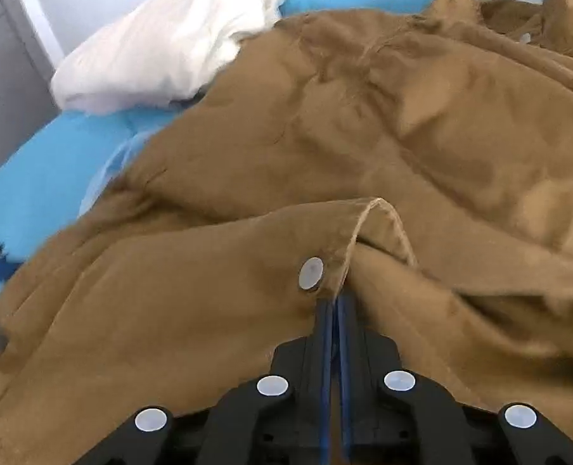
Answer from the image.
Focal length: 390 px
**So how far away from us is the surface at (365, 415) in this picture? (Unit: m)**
0.071 meters

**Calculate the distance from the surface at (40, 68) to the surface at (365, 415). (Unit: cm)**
163.6 centimeters

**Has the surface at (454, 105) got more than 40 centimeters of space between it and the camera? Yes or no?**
no

